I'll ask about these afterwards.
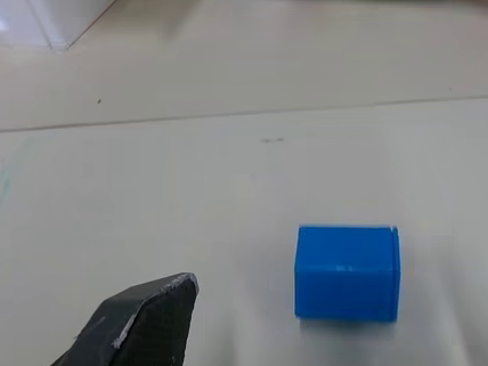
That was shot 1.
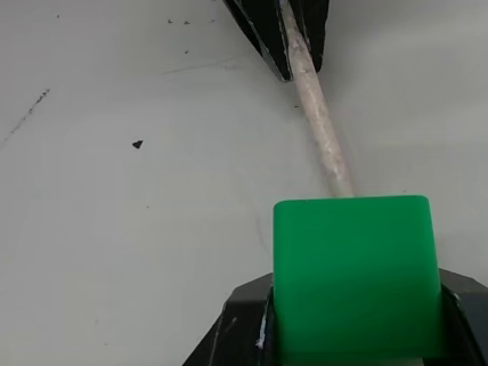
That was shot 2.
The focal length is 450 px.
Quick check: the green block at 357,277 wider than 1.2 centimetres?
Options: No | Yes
Yes
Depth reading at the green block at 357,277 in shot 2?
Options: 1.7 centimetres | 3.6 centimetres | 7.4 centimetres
7.4 centimetres
